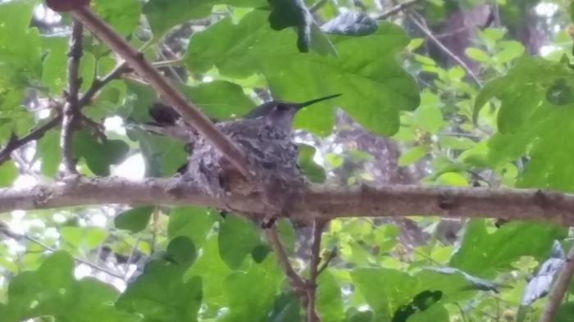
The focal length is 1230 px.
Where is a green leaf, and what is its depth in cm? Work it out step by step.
Location: (315, 71)
Edges: (190, 42), (418, 96)
Size in pixels = √((418 - 190)² + (96 - 42)²) = 234 px
Real size ≈ 9.5 cm
Depth = focal length × real size / size in pixels = 1230 × 9.5 / 234 = 49.9 cm
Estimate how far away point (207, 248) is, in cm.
54.0
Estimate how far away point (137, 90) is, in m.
0.531
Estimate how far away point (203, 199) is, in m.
0.461
